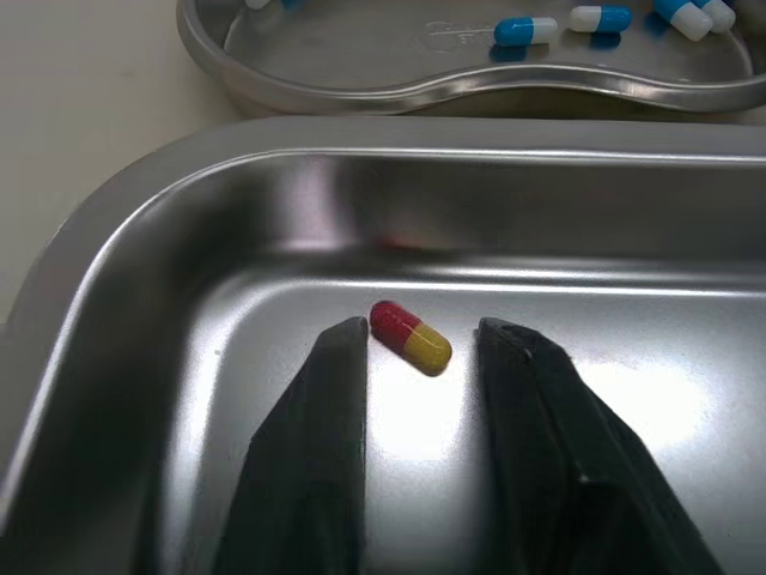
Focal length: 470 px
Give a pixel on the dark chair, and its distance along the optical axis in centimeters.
I can't find the dark chair in this picture.

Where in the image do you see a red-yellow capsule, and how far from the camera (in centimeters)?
(411, 337), 9.7 cm

